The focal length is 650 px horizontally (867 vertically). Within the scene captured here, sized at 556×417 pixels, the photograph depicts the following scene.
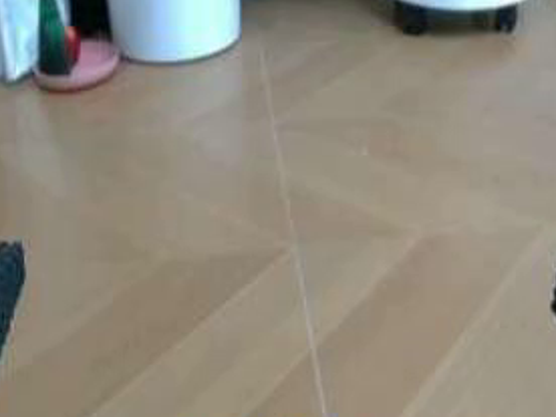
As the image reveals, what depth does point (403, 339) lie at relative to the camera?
0.872m

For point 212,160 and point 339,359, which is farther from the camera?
point 212,160

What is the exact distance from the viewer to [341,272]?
982mm

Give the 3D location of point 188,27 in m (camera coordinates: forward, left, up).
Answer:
(1.634, 0.227, 0.335)

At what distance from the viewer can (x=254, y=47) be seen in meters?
1.719

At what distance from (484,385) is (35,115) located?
3.493ft

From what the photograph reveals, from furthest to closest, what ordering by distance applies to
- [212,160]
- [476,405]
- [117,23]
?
[117,23], [212,160], [476,405]

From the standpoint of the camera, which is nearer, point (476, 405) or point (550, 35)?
point (476, 405)

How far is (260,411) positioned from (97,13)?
1.411 m

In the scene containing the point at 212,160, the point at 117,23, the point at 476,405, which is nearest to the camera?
the point at 476,405

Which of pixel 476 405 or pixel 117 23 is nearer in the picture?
pixel 476 405

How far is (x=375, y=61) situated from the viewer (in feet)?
5.313

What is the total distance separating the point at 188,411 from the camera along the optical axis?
2.562ft

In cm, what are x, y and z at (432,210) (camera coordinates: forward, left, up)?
(110.6, -25.2, -0.4)

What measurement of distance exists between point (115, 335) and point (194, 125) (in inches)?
22.12

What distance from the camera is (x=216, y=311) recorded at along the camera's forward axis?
921 millimetres

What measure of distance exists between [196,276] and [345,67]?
0.752m

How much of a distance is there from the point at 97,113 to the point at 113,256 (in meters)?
0.491

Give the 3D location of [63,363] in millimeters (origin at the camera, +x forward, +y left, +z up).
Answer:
(844, 286, -155)

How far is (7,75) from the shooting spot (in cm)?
159.0

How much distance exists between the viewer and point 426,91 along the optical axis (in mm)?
1468

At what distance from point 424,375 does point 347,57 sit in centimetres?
92.9

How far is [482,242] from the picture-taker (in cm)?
103.5
